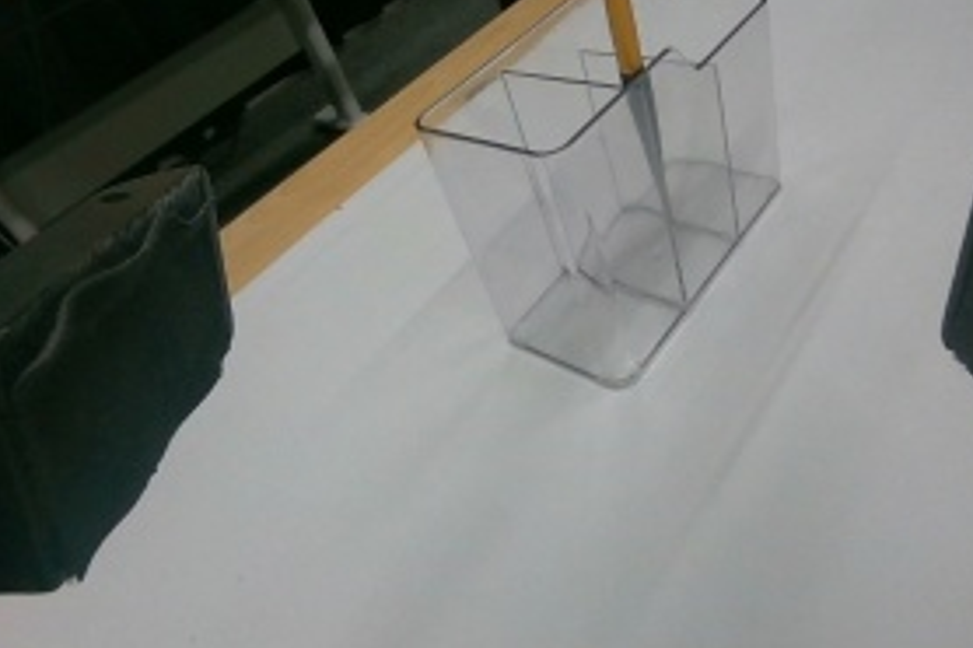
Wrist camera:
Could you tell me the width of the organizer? 0.134 m
